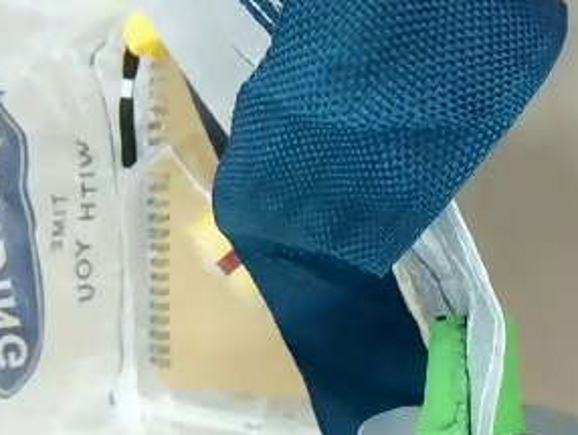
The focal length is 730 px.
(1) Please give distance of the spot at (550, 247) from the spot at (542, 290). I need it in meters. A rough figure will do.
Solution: The distance is about 0.02 m.
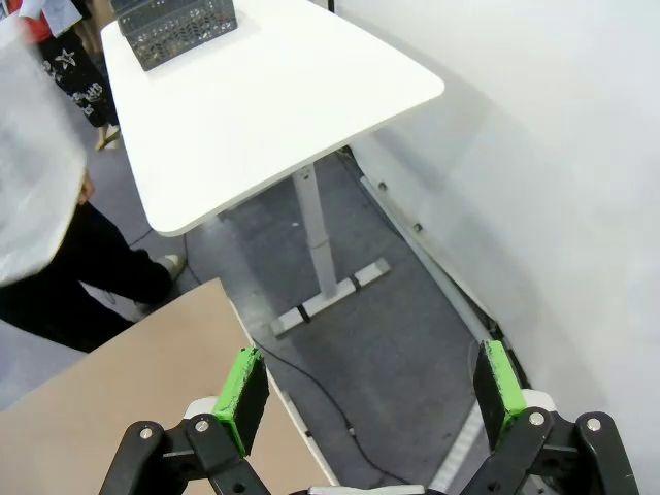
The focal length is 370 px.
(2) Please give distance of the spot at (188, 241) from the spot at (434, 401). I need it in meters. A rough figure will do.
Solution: The distance is about 1.10 m.
